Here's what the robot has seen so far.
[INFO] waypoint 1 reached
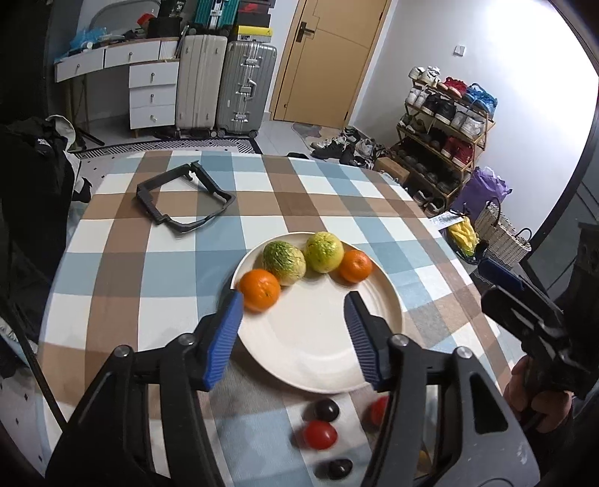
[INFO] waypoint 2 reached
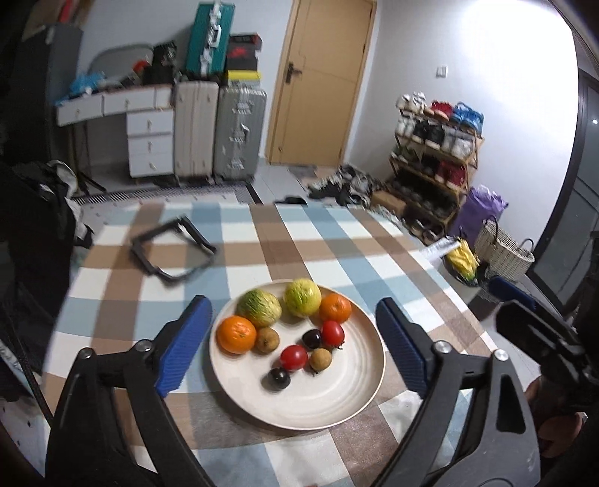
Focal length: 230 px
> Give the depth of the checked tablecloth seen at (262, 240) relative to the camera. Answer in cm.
42.1
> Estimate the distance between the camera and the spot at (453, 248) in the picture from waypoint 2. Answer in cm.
76.8
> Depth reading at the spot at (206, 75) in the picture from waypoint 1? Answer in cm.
117.4
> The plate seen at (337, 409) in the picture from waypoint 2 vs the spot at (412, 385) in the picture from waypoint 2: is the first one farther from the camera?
yep
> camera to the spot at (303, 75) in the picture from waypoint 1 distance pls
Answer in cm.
183.7
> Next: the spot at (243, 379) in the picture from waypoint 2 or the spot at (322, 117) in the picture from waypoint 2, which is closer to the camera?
spot at (243, 379) in the picture from waypoint 2
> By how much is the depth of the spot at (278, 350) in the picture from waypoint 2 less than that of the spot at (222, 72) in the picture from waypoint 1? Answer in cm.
98.2
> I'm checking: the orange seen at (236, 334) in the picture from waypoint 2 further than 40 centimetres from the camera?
nope
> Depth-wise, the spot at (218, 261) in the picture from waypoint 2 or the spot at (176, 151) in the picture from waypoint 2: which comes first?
spot at (218, 261) in the picture from waypoint 2
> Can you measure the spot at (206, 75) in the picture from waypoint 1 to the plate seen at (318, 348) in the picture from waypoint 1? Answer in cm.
162.3
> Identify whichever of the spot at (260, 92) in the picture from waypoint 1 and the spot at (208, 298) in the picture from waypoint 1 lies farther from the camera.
spot at (260, 92) in the picture from waypoint 1
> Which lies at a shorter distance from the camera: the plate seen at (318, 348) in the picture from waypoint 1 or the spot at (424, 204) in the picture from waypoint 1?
plate seen at (318, 348) in the picture from waypoint 1
